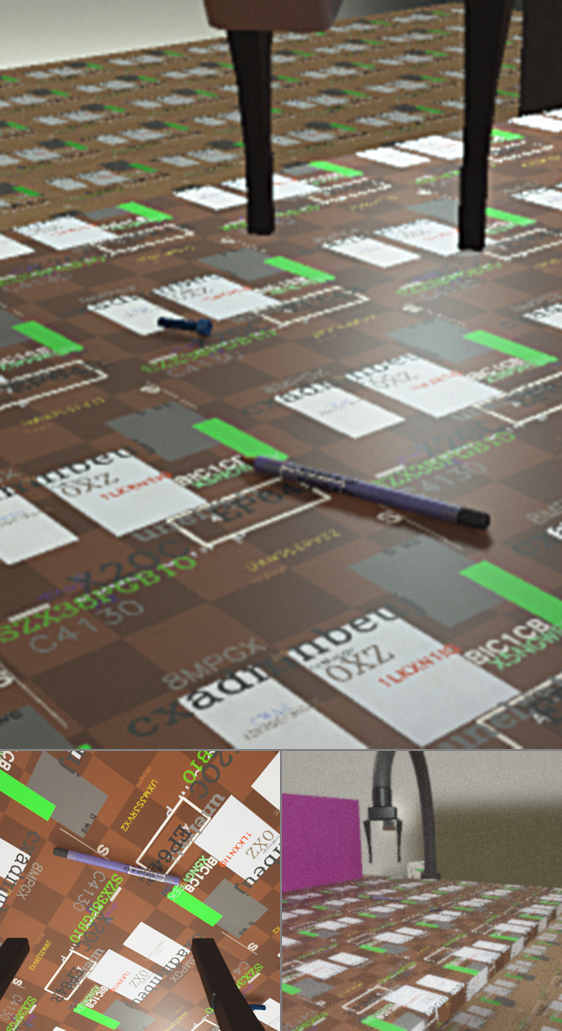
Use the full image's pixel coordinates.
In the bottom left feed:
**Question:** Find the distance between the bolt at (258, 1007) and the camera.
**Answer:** 27.9 cm

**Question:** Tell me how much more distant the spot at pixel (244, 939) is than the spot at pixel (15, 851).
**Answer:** 4.4 cm

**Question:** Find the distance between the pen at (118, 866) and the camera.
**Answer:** 20.7 cm

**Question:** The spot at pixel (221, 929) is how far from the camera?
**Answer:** 24.3 cm

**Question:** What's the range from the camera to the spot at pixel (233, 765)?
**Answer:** 18.5 cm

